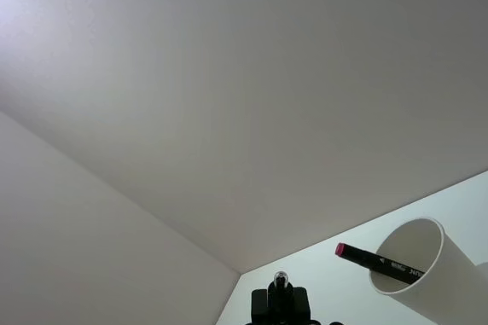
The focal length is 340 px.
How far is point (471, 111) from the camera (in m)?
0.42
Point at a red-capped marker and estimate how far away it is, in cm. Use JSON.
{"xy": [377, 260], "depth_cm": 32.8}
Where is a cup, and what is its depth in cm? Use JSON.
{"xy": [438, 279], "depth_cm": 28.4}
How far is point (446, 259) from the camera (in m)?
0.28
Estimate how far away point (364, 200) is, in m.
0.61
